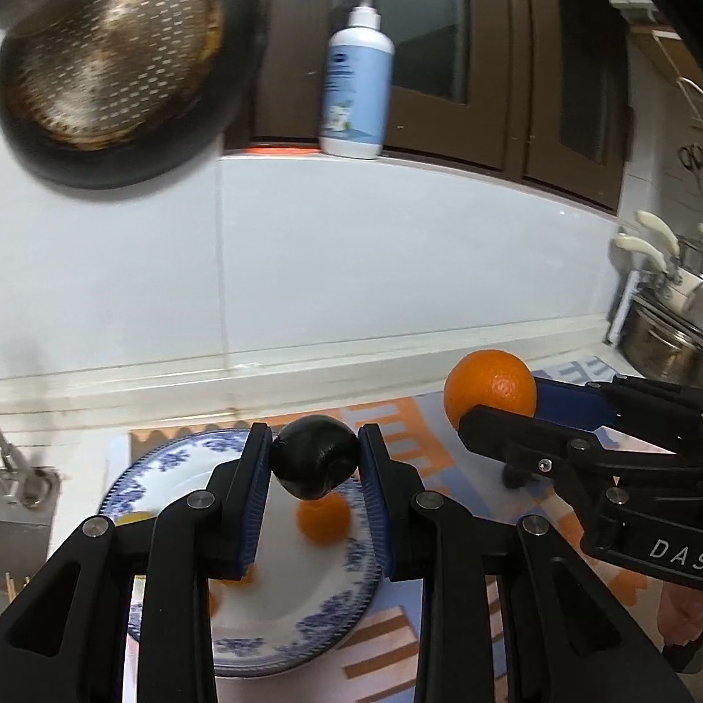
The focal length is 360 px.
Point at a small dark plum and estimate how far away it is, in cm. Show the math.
Location: (316, 452)
Edge pixels: (279, 481), (348, 426)
Size in pixels = √((348 - 279)² + (481 - 426)²) = 88 px
Actual size ≈ 2.9 cm
Depth = focal length · actual size / size in pixels = 360 · 2.9 / 88 = 11.9 cm
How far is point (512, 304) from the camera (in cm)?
43.5
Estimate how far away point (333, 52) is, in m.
0.242
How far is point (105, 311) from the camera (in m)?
0.283
